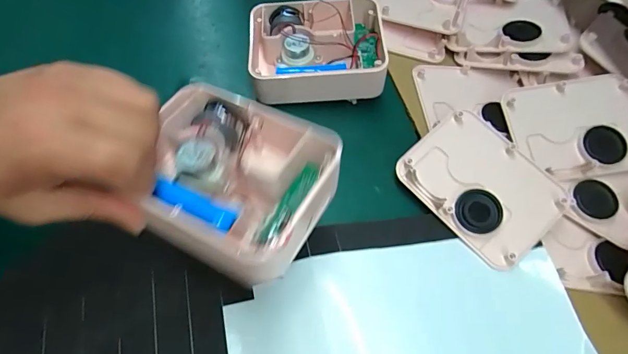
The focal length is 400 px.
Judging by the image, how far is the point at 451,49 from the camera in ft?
1.46

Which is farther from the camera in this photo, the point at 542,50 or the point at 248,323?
the point at 542,50

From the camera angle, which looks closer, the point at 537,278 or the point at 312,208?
the point at 312,208

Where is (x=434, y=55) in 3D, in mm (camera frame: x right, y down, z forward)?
(132, -133, 442)

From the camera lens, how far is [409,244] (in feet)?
1.09

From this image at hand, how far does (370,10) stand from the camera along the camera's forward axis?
40.0 centimetres

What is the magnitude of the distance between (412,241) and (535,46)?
25.8 cm

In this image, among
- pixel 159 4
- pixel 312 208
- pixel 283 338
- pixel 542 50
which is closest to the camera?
pixel 312 208

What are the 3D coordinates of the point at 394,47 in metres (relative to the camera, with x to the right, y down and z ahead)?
(0.090, -0.145, 0.453)

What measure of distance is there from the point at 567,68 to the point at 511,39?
0.06m

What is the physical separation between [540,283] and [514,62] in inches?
9.16

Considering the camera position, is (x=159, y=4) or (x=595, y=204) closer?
(x=595, y=204)

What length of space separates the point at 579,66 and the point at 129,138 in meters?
0.43

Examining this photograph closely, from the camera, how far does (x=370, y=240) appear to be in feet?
1.08

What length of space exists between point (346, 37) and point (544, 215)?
237 mm

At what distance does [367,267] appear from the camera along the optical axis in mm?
316

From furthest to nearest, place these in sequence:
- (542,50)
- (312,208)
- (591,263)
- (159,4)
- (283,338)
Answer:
(159,4) → (542,50) → (591,263) → (283,338) → (312,208)

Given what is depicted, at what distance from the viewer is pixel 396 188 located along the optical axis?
36.1 centimetres

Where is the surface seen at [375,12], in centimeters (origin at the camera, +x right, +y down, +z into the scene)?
(6.1, -16.3, 40.2)

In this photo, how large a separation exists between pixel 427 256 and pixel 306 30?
23.5 centimetres

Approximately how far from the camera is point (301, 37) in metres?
0.38

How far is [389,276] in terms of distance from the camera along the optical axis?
1.032 feet

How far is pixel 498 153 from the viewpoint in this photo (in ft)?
1.19
